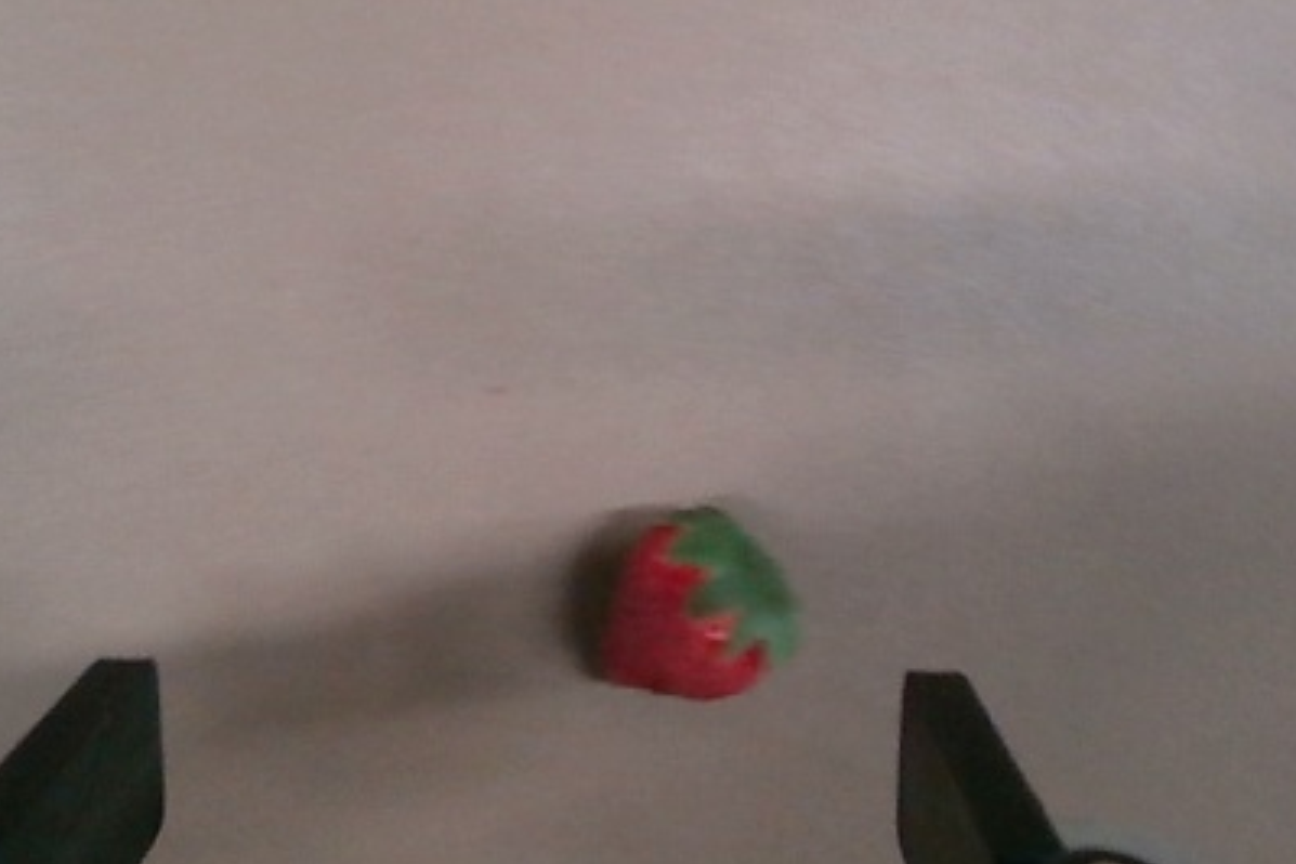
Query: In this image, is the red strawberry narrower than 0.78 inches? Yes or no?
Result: no
